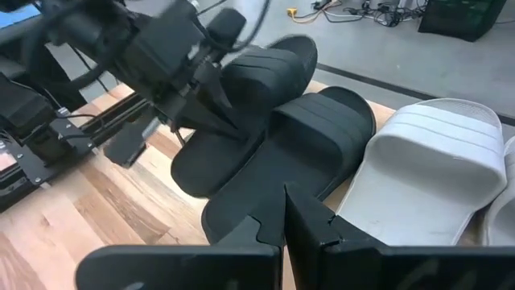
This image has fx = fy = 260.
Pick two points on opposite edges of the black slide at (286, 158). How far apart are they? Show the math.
Physical size ≈ 17.3 cm
Opposite edges: (223, 186), (374, 120)
Apparent size = sqrt((374 - 223)^2 + (186 - 120)^2) = 165 px
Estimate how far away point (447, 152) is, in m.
0.21
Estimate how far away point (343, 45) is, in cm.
235.6
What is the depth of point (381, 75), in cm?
200.0
